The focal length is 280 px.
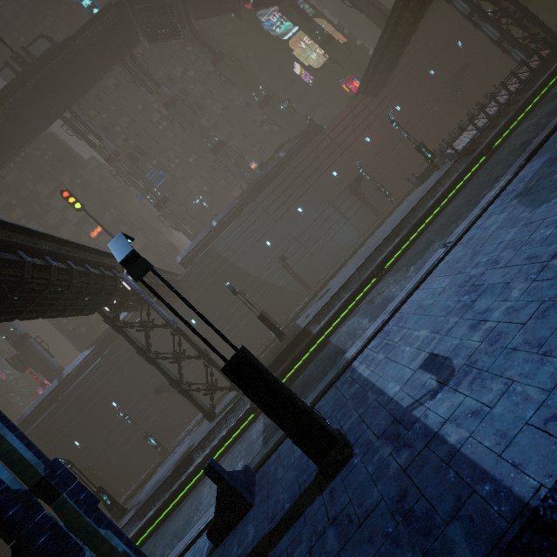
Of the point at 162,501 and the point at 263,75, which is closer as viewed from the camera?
the point at 162,501

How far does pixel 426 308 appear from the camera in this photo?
245 inches

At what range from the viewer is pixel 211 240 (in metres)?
32.7

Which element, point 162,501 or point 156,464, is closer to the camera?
point 162,501

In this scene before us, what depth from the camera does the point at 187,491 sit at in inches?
562

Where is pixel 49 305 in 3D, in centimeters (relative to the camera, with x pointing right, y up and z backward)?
(-1094, -131, -1329)

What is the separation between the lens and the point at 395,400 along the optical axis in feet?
15.4

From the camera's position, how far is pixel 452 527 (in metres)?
2.61

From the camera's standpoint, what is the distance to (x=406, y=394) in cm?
457

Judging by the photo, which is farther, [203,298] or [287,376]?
[203,298]

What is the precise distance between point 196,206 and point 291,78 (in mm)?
28866

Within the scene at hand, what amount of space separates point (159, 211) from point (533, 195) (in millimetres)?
37649

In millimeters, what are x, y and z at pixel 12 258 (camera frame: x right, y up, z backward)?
(-9942, 732, -10414)

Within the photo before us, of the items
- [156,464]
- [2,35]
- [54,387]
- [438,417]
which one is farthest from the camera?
[2,35]

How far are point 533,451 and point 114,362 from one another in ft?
116

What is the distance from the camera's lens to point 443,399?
386cm

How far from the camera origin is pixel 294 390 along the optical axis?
43.3 feet

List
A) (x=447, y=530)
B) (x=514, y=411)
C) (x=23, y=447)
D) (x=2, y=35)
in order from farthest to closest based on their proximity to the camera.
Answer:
(x=2, y=35) > (x=23, y=447) > (x=514, y=411) > (x=447, y=530)

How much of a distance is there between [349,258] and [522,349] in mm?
21566

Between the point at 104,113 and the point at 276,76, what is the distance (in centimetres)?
2891

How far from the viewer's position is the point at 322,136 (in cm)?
3359

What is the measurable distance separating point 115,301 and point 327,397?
1774 cm

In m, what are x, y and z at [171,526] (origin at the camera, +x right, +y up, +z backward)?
(-4.94, -11.38, -12.80)
